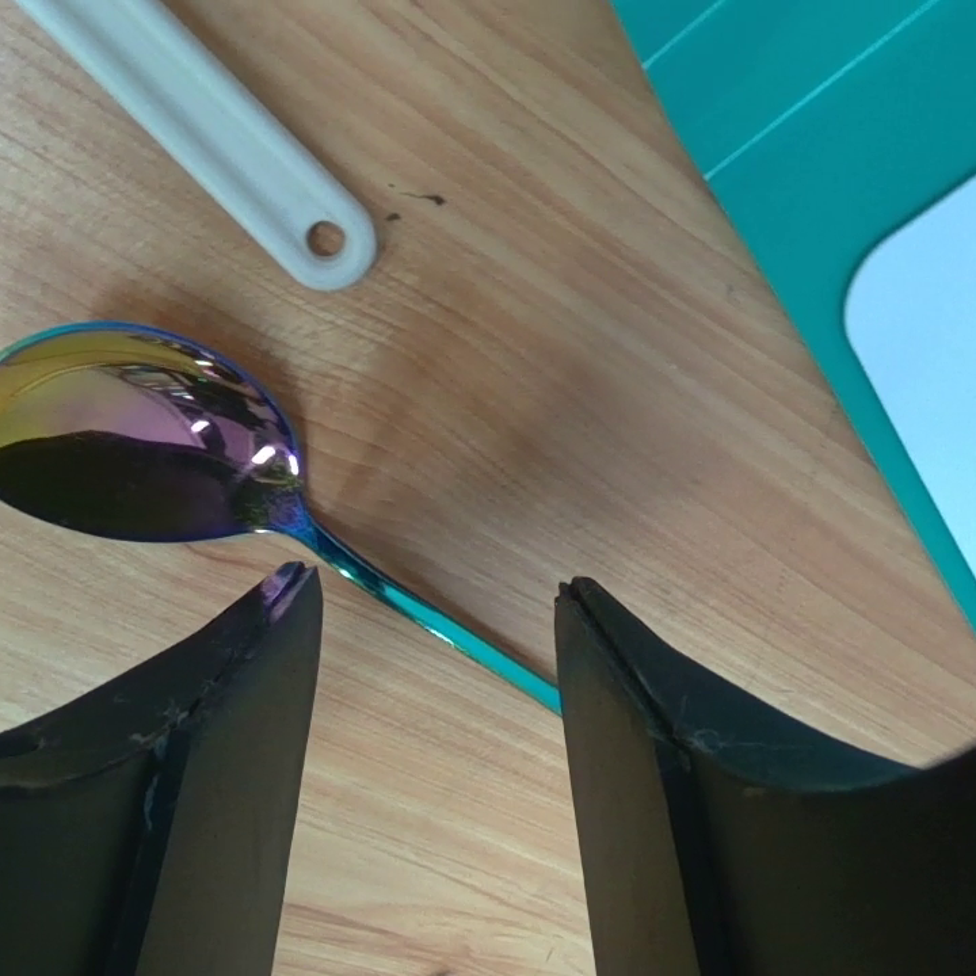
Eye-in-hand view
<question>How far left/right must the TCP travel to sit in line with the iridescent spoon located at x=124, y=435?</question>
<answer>4.9 centimetres left</answer>
